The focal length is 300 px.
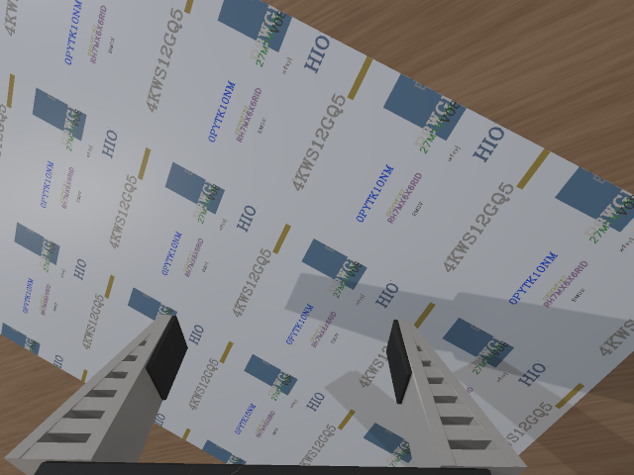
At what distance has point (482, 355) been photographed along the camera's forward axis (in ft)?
0.407

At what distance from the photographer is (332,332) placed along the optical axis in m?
0.134

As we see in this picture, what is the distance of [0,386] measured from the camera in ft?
0.613

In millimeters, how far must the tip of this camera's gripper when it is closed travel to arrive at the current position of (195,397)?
89

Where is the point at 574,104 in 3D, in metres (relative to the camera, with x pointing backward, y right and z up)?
(-0.095, 0.082, 0.042)

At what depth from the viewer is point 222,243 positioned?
13.1cm

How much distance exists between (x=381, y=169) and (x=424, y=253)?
0.037 metres

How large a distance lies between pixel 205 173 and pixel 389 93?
0.078m

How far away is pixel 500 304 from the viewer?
0.117m

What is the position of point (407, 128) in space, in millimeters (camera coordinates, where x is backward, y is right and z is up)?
(-106, 32, 39)

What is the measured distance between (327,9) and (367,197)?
0.065 meters

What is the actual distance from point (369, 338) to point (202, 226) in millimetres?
88

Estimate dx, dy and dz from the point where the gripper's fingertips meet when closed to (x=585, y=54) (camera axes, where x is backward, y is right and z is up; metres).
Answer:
(0.017, 0.093, 0.091)

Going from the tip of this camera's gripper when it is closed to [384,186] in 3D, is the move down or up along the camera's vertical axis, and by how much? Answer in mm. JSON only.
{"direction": "up", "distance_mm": 54}

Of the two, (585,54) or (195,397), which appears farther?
(195,397)

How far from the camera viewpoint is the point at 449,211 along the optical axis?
0.364ft

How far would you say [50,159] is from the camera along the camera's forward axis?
0.135 metres

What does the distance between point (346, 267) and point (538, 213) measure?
7.2 cm

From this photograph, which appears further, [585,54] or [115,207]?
[115,207]

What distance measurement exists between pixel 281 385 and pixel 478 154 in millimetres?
132

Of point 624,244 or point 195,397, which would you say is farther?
point 195,397

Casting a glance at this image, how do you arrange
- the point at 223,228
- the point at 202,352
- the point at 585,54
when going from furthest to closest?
1. the point at 202,352
2. the point at 223,228
3. the point at 585,54

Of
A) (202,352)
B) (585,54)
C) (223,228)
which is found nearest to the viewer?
(585,54)

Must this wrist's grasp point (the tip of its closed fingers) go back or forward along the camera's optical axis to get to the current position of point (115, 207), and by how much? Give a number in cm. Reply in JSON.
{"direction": "forward", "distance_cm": 2.8}

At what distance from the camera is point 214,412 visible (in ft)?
0.524

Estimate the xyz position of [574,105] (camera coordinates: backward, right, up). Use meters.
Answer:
(-0.096, 0.082, 0.042)

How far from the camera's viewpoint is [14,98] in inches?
5.13
